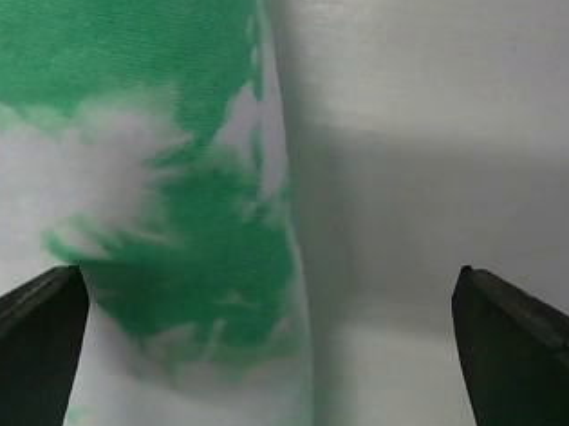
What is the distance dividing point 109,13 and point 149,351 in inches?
2.82

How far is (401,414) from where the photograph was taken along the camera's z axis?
0.593 ft

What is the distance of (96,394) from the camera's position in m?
0.160

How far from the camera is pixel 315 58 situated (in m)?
0.156

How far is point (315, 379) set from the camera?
182mm

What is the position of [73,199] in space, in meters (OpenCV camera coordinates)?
(-0.040, -0.003, 0.133)

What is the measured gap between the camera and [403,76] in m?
0.154

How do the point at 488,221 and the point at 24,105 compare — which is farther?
the point at 488,221

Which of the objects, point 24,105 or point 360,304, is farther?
point 360,304

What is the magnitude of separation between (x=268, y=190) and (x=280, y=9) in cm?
4.4

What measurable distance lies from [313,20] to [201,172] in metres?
0.048

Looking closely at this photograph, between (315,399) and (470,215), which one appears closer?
(470,215)

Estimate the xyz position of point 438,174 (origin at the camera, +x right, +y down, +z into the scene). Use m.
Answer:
(0.034, -0.009, 0.160)

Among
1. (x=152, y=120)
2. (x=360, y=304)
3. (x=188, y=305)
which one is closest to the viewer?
(x=152, y=120)

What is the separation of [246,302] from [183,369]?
0.022 meters

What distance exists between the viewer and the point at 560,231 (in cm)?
15.9

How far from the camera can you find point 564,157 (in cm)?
15.4

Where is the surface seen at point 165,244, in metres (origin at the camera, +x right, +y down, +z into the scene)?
(-0.023, 0.006, 0.135)

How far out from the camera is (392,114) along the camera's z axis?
157mm

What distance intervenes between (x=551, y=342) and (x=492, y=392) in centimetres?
2.7

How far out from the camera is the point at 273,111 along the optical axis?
0.444 ft

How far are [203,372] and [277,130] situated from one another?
0.175ft

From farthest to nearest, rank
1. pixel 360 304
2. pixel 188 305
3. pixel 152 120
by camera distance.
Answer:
1. pixel 360 304
2. pixel 188 305
3. pixel 152 120
